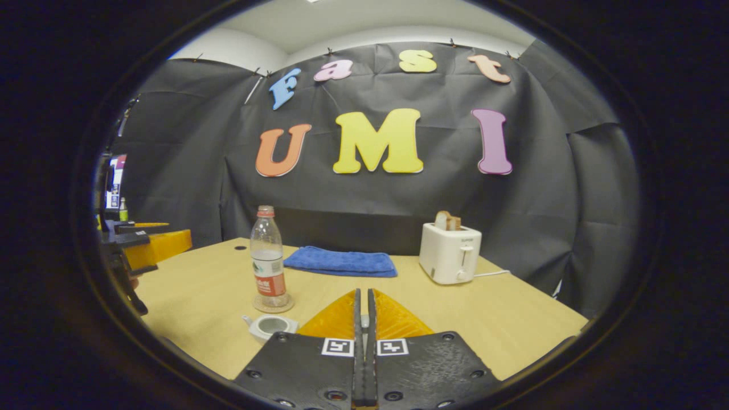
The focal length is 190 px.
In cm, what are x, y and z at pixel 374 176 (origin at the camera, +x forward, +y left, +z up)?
(71.3, -5.2, 20.2)

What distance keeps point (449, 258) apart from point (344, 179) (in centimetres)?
52.7

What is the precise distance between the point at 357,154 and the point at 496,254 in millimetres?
722

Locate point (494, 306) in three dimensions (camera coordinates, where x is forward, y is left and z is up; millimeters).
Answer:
(298, -295, -212)

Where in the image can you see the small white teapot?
(272, 326)

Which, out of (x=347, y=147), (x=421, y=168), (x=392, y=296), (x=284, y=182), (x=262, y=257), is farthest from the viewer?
(x=284, y=182)

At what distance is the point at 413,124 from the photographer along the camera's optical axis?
62.5 centimetres

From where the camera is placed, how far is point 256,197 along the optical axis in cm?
88.8

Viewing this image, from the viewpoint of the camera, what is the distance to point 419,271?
1.883 ft

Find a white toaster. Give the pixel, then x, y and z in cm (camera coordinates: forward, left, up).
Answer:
(450, 253), at (43.6, -22.7, -9.0)

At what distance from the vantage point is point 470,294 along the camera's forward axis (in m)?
0.377

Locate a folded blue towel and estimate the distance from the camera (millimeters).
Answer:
[342, 263], 617 millimeters

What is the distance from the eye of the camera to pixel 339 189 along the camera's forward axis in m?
0.764

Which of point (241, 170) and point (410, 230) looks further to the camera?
point (241, 170)

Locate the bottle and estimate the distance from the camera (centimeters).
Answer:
(267, 262), 31.5 centimeters

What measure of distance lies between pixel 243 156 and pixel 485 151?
1222mm

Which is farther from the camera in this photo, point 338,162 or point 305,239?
point 305,239

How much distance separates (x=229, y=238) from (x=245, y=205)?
1.005 feet

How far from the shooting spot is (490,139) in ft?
1.672

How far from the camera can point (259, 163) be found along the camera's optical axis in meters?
0.886

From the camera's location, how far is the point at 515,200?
1.706 feet
